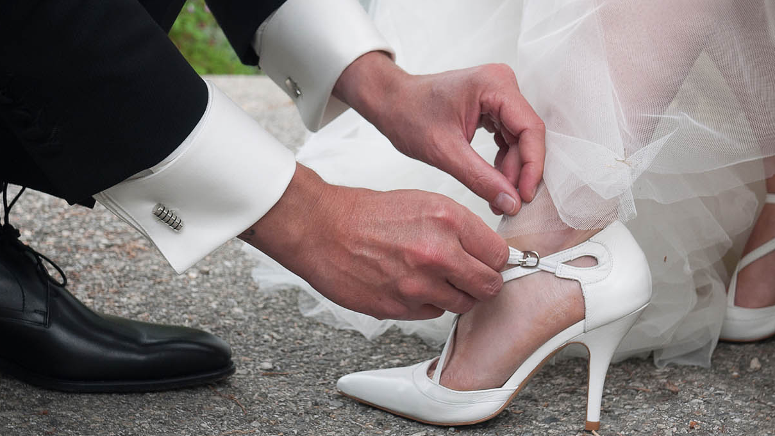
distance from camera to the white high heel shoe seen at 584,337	940 mm
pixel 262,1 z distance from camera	1060 mm
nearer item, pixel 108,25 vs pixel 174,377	Pixel 108,25
